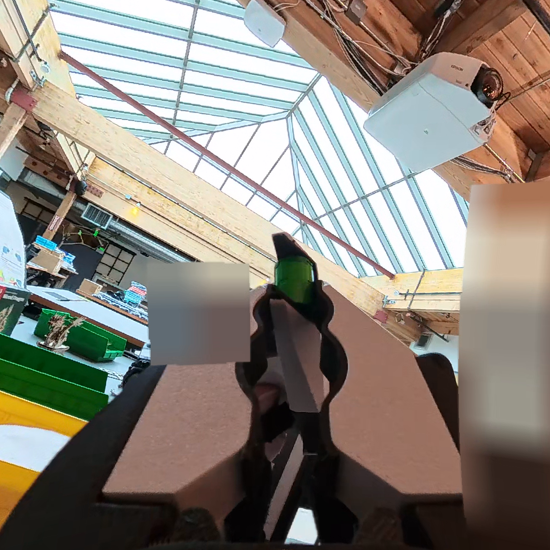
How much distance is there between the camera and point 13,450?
467 mm

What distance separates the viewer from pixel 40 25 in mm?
5571

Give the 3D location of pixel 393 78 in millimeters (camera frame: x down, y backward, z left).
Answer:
(-1254, -2568, -804)

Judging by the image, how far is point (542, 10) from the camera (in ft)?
5.764

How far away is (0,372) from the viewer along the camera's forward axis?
0.675 m

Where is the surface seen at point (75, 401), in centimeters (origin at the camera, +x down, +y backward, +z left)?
(26.0, -71.8, 38.8)

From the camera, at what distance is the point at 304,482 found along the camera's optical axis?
581 millimetres

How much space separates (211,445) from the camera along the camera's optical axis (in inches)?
2.74

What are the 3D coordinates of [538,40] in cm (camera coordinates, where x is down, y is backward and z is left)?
(-137.5, -230.8, -160.5)

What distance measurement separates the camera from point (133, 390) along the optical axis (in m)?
0.085

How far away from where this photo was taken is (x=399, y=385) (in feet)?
0.267

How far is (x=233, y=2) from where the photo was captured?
515.6cm
